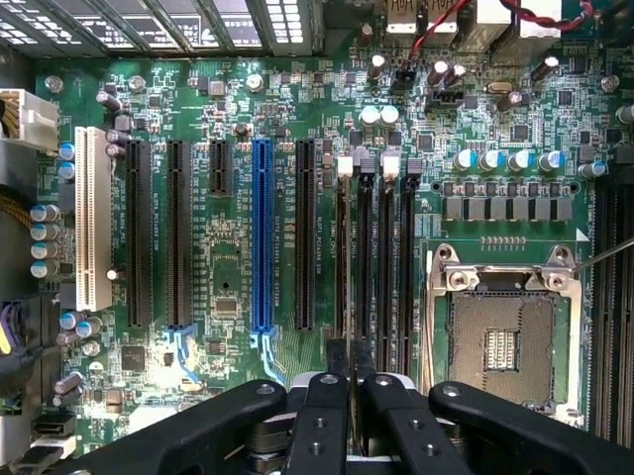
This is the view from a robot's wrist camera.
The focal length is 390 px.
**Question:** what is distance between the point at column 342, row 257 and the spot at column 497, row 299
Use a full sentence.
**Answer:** The real-world distance between the point at column 342, row 257 and the spot at column 497, row 299 is approximately 0.078 m.

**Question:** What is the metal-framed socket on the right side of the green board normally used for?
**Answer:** It is normally used to hold a processor and connect it electrically to the board.

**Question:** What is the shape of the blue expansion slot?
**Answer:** A long, narrow rectangle

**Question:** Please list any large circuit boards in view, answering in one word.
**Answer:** Motherboard

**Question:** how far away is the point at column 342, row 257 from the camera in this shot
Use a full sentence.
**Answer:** In this image, the depth of the point at column 342, row 257 is roughly 0.187 m.

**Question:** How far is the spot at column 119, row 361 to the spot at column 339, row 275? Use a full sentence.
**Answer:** The 3D distance between the spot at column 119, row 361 and the spot at column 339, row 275 comes to 0.118 m.

